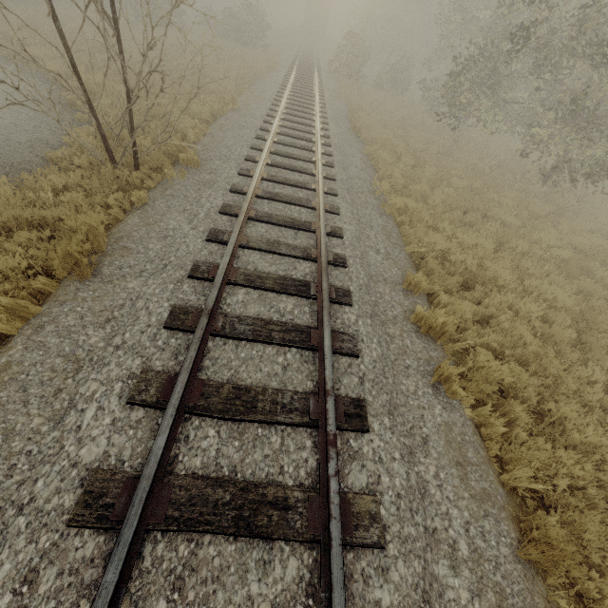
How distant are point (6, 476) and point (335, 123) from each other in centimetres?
1508

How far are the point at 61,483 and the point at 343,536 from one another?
235 centimetres

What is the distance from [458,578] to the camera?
2.68m

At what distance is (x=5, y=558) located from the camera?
212 centimetres

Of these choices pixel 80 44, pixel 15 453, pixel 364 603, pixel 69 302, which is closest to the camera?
pixel 364 603

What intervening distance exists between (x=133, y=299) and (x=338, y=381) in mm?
2952

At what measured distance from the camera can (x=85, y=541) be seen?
2244 millimetres

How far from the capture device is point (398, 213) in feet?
30.2

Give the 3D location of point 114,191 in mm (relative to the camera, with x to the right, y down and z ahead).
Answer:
(-4030, -2394, 6465)

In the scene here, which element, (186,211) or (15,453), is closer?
(15,453)

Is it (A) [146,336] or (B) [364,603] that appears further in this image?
(A) [146,336]

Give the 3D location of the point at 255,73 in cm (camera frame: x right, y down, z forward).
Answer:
(-307, -1447, 1909)

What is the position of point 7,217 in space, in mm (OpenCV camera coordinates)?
(-4738, -1387, 4852)

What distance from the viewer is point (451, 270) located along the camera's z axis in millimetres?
7102

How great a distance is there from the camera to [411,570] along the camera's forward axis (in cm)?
254

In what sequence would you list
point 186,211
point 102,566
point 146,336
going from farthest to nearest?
1. point 186,211
2. point 146,336
3. point 102,566

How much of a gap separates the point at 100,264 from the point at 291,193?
14.3 ft

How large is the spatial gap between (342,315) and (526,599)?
337cm

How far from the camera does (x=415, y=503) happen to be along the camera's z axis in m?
2.99

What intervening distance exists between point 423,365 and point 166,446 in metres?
3.42

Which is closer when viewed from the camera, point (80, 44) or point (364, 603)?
point (364, 603)
